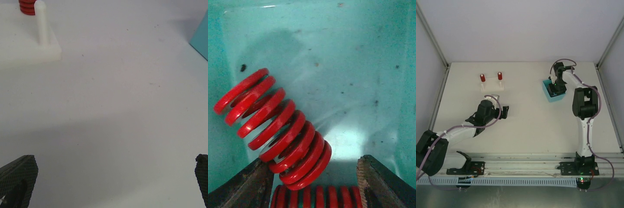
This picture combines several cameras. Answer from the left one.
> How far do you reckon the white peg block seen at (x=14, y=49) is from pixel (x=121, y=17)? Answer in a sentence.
Measured in 3D, the distance from the white peg block seen at (x=14, y=49) to pixel (x=121, y=17) is 21.7 centimeters.
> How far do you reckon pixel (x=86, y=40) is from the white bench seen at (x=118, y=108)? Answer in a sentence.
Measured in 3D, the distance from pixel (x=86, y=40) to the white bench seen at (x=118, y=108) is 13.4 centimeters.
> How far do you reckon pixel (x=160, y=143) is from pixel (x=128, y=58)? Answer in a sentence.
Measured in 3D, the distance from pixel (x=160, y=143) to pixel (x=128, y=58) is 14.9 centimeters.
